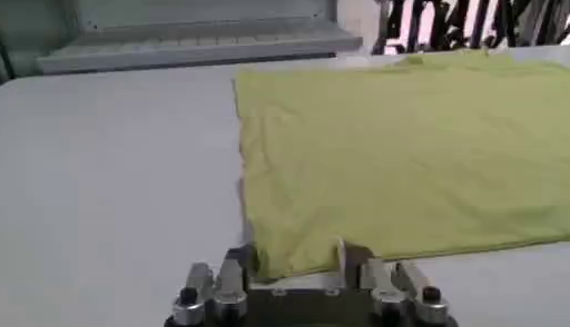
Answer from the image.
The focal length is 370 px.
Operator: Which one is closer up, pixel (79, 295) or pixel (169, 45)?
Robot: pixel (79, 295)
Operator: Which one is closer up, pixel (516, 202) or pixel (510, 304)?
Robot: pixel (510, 304)
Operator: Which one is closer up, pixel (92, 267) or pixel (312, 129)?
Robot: pixel (92, 267)
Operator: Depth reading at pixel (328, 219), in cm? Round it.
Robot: 26 centimetres
